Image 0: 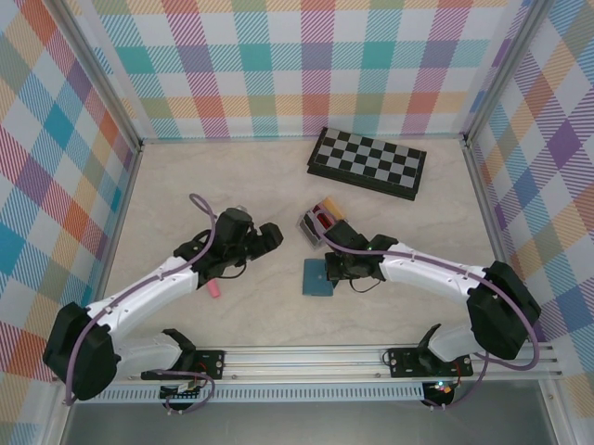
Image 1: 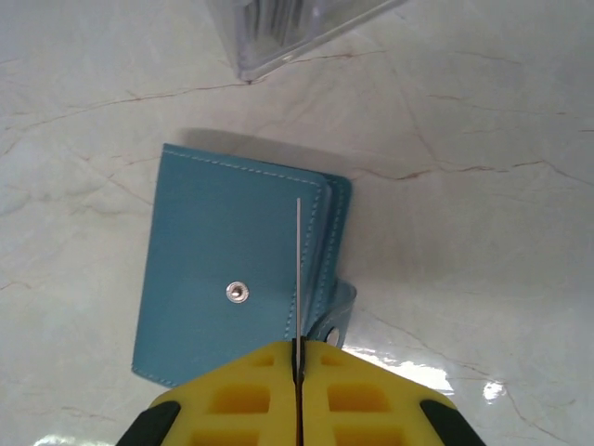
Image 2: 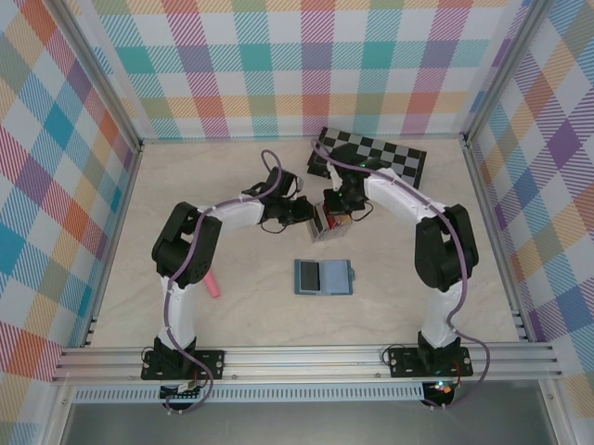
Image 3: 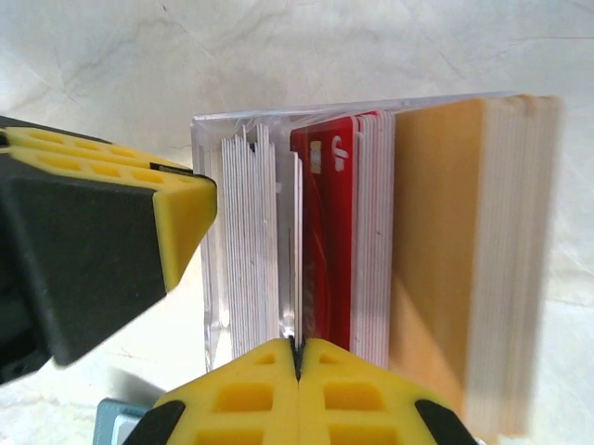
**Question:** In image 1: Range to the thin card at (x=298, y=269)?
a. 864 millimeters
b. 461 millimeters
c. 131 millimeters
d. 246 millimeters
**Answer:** c

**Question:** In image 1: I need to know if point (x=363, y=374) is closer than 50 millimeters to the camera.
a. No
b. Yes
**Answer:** a

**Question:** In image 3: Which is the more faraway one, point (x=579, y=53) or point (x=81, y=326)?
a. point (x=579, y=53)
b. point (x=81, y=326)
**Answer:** a

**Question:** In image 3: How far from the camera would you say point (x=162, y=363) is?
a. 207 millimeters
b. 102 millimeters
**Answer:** a

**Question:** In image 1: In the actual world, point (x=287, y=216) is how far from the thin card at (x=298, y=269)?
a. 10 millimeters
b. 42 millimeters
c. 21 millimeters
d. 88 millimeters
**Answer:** c

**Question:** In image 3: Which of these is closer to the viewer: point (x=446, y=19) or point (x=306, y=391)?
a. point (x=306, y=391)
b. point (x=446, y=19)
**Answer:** a

